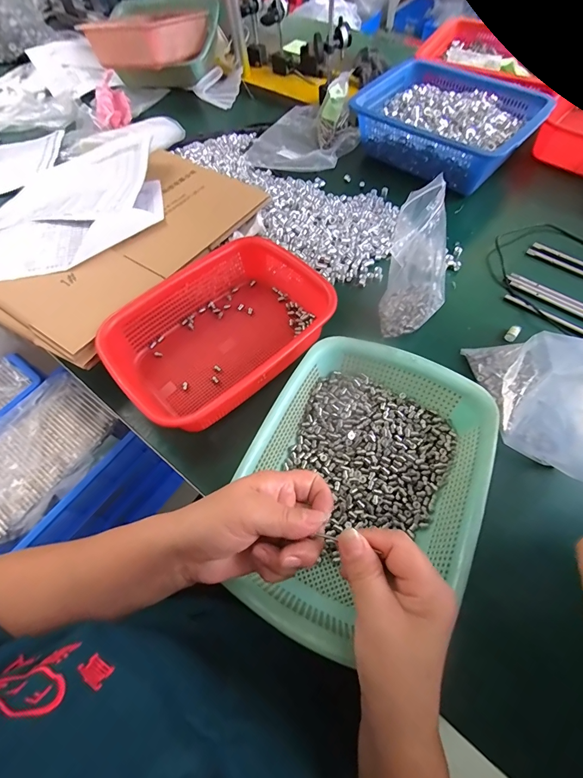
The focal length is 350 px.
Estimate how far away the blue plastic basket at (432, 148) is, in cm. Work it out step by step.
Edge pixels: (364, 86), (517, 148)
Real span: about 32.6 cm
Apparent span = sqrt((517 - 364)^2 + (148 - 86)^2) = 165 px
Distance from the camera = focal length * real span / apparent span = 350 * 32.6 / 165 = 69.2 cm
